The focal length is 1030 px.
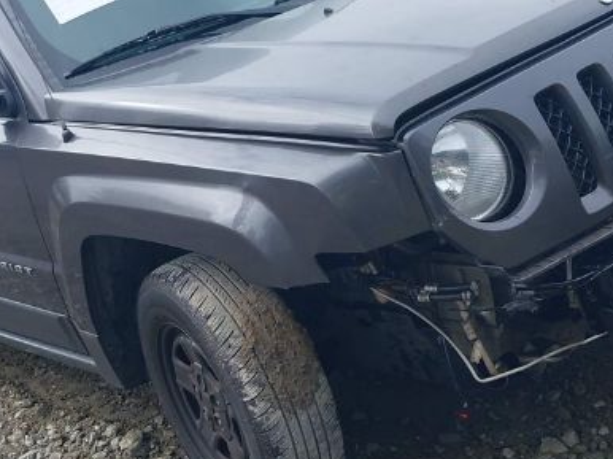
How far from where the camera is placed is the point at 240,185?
2.35m

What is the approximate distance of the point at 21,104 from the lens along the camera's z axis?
294cm

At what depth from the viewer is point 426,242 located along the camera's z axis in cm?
233

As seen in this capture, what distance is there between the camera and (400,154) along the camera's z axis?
2.17m

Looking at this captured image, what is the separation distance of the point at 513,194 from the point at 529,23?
447 mm

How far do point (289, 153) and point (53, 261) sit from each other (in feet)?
3.60

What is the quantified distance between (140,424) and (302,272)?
1.58 metres

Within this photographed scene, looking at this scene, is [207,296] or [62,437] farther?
[62,437]

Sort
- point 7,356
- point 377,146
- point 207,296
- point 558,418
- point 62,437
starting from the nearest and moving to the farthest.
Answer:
point 377,146 → point 207,296 → point 558,418 → point 62,437 → point 7,356

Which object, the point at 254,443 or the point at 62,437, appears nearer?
the point at 254,443

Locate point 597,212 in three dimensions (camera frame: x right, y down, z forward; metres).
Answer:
(0.66, -0.04, 2.37)

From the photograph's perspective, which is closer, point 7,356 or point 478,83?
point 478,83

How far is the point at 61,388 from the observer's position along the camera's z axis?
4.08 metres

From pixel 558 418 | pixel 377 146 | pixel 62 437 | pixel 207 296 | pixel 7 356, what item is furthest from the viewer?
pixel 7 356

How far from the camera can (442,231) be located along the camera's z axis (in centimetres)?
220

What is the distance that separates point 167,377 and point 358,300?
2.14ft

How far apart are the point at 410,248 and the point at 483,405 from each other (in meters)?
1.08

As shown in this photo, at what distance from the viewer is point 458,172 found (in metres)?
2.29

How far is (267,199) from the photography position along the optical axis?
7.55ft

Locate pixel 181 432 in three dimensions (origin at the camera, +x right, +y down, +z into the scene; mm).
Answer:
(-375, 611, 3056)

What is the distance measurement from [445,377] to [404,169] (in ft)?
2.49

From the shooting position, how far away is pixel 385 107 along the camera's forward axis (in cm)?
220

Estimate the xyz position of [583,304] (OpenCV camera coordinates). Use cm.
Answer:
(64, 17, 243)
